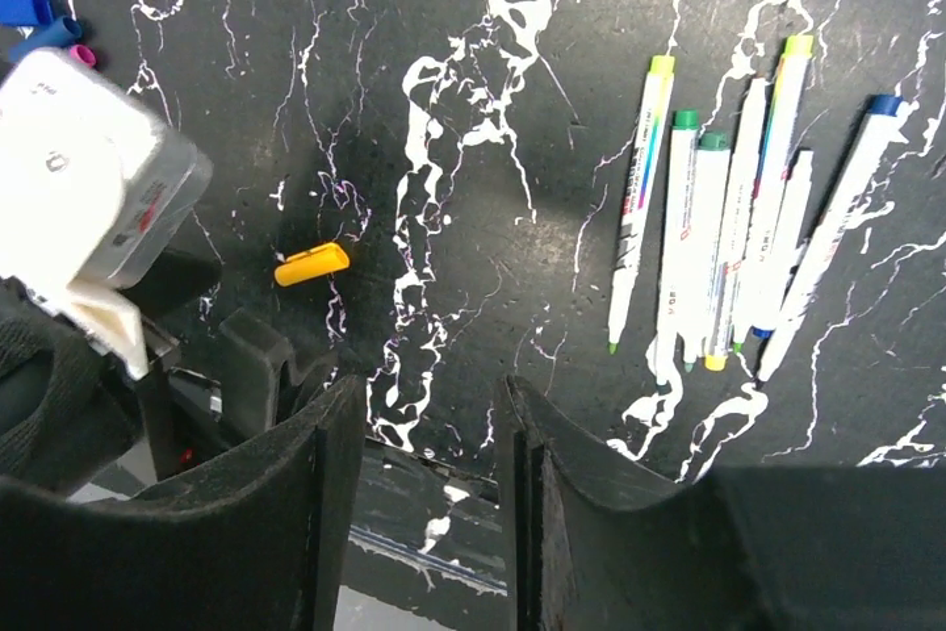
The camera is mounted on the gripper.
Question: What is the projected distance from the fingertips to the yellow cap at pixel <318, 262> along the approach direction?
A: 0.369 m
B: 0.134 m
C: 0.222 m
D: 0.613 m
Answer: B

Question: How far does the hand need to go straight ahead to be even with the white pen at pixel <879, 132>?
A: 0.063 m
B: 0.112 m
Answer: B

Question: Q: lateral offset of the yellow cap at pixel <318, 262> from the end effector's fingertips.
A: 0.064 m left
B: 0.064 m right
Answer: A

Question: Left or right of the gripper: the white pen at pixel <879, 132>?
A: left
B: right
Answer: B

